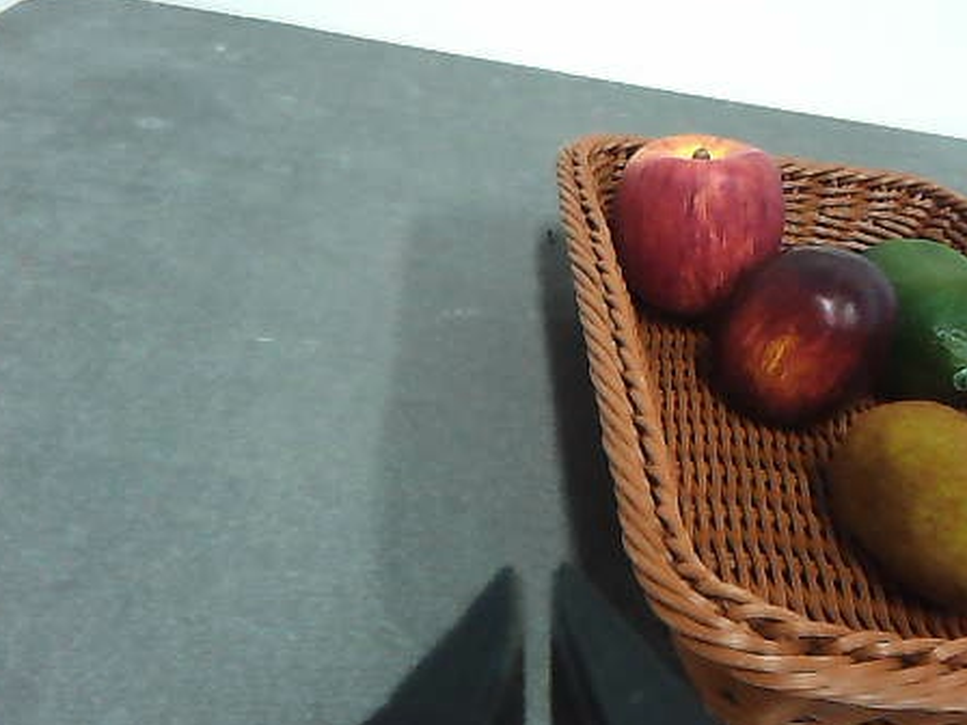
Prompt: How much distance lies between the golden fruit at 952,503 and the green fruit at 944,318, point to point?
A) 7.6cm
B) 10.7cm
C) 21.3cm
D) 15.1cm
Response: B

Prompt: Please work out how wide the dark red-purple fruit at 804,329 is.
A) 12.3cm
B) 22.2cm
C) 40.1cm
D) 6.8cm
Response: D

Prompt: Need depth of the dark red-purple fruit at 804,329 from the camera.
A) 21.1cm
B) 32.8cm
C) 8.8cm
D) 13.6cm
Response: B

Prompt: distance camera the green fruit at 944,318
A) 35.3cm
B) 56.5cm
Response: A

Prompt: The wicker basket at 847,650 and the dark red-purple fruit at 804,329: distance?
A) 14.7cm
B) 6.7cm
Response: A

